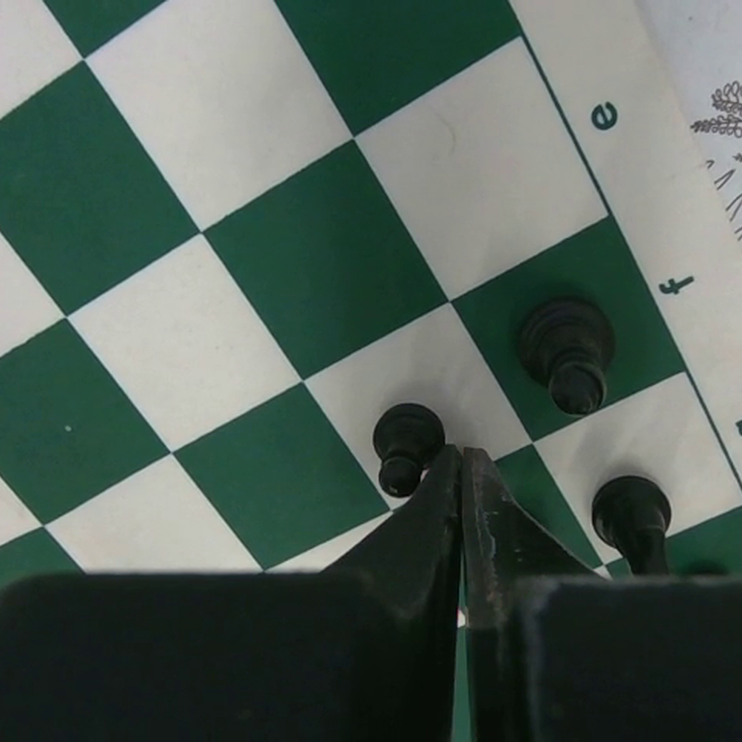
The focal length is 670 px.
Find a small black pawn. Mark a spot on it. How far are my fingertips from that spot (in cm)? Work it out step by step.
Where the fingertips would meet: pixel (464, 461), depth ≈ 14.9 cm
Small black pawn: pixel (410, 428), depth ≈ 14.5 cm
Ahead = object depth - fingertip depth = 14.5 - 14.9 = -0.4 cm
Right of the fingertips ≈ -1.2 cm
Down from the fingertips ≈ -0.7 cm
Straight-line distance = √(ahead² + right² + down²) = √((-0.4)² + (-1.2)² + (-0.7)²) = 1.4 cm
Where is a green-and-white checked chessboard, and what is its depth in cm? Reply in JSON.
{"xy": [200, 223], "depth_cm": 13.5}
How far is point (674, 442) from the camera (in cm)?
14.9
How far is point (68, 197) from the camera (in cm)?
13.4
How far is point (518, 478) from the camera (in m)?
0.153
